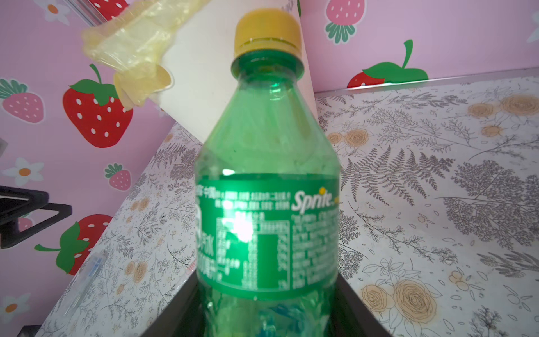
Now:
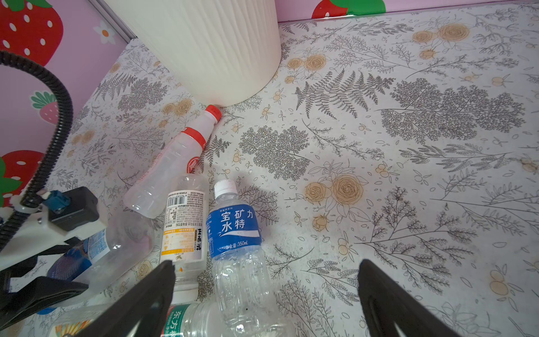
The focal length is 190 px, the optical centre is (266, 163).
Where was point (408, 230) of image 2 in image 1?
out of view
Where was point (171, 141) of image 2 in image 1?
hidden
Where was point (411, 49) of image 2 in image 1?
[468, 124]
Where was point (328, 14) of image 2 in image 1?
[363, 84]
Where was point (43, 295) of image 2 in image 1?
moved
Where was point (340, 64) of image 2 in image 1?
[385, 140]
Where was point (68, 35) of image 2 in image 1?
[135, 117]
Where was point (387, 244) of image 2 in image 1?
out of view
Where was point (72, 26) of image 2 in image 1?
[139, 108]
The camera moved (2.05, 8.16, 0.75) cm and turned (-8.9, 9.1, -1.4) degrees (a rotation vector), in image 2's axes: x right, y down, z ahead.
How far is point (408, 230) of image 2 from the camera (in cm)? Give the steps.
Match in image 1: out of view, so can't triangulate
Depth ≈ 21.7 cm
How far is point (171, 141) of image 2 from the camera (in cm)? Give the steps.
Match in image 1: hidden, so can't triangulate
Depth ≈ 30.6 cm
